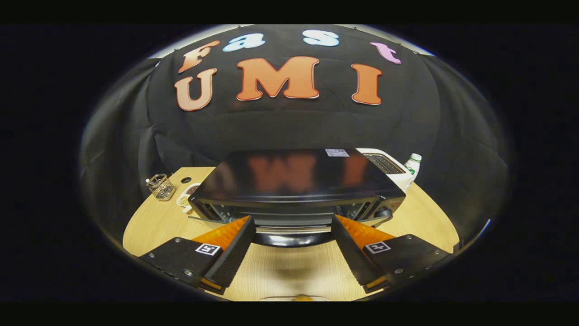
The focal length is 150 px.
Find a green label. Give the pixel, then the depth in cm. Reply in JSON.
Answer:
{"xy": [412, 165], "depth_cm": 37.3}

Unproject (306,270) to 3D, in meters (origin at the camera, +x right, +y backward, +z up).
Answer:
(0.027, -0.244, -0.251)

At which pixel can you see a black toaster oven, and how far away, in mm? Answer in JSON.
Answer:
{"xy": [289, 179], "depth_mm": 260}

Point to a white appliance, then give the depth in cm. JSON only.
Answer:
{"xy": [384, 164], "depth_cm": 39.6}

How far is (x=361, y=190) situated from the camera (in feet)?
0.738

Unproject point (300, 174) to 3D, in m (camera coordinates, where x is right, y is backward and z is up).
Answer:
(0.013, -0.275, -0.012)

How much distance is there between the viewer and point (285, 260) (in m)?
0.273

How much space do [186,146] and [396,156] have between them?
1.383 meters

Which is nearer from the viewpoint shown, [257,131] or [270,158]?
[270,158]

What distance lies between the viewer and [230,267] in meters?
0.071

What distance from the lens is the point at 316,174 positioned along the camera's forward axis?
27.5cm

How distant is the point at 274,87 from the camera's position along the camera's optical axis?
1.948 feet

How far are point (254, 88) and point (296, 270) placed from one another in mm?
797

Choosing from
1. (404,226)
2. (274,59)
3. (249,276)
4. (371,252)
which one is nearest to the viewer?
(371,252)

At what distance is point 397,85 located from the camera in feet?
1.711

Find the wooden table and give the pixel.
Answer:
[149, 224]

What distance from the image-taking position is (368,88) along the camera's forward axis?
565 millimetres

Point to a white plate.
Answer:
[276, 299]

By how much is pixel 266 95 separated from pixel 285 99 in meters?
0.096

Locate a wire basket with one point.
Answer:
[160, 186]

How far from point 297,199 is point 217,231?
5.01 inches

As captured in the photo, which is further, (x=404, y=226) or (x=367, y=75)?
(x=367, y=75)

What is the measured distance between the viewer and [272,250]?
30.0 cm
